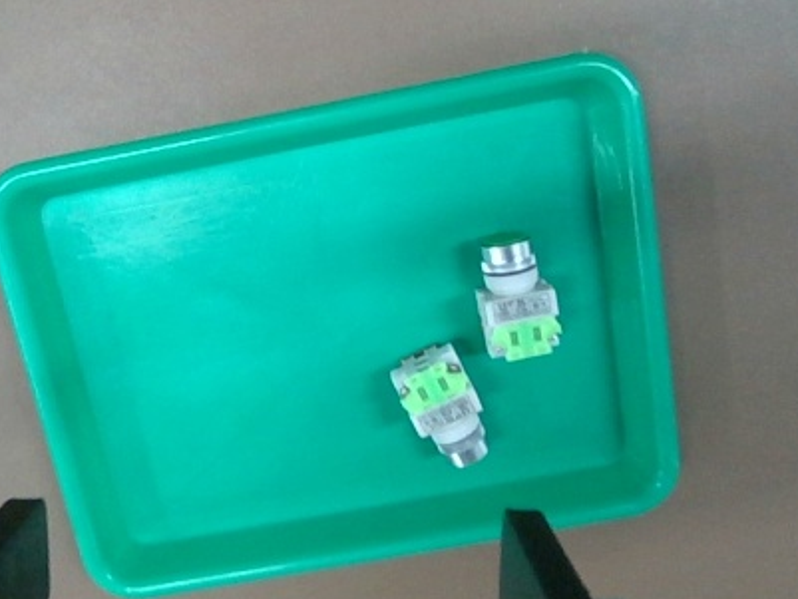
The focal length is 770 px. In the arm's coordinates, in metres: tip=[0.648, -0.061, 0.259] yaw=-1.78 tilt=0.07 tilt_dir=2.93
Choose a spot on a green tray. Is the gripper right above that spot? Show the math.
Green tray: pixel (219, 291)
Spot straight below the gripper: (306, 300)
Error right in the image ~ -0.047 m
Error up in the image ~ 0.005 m
Image right, in the arm's axes = (cos(yaw), sin(yaw)) = (cos(-1.78), sin(-1.78)) = (-0.208, -0.978)
Image up, in the arm's axes = (-sin(yaw), cos(yaw)) = (0.978, -0.208)
Move = error right * image right + error up * image up = -0.047 * (-0.208, -0.978) + 0.005 * (0.978, -0.208) = (0.015, 0.045) m
Goal = tip + move = (0.648, -0.061) + (0.015, 0.045) = (0.663, -0.016) m
Distance to move = sqrt(0.015**2 + 0.045**2) = 0.047 m
Lined up (within 0.02 m)? 0.047 >= 0.02, so no
